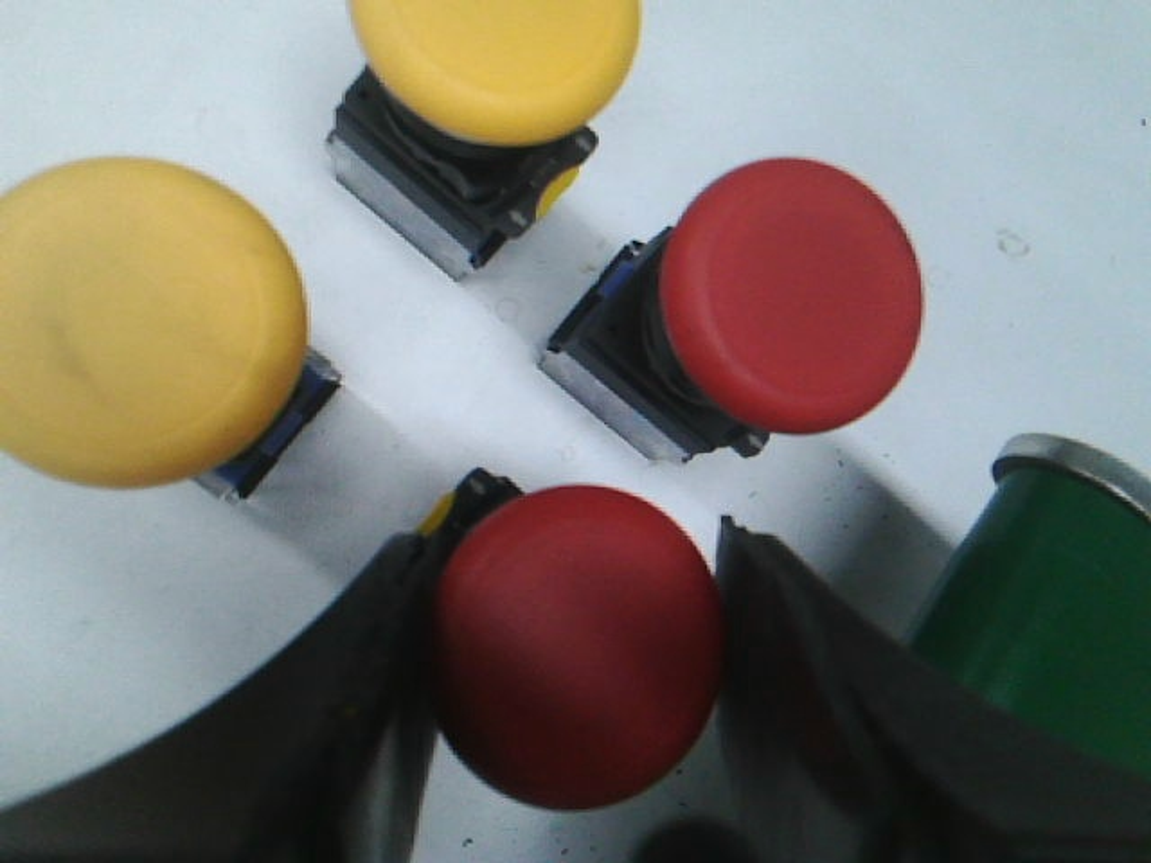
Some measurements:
**Is the width of the red button at pixel (788, 277) shorter than 3.1 in? Reply YES or NO.**
YES.

**In the picture, would the red button at pixel (788, 277) be moved right or left to get to the yellow button at pixel (153, 315)?**
Left.

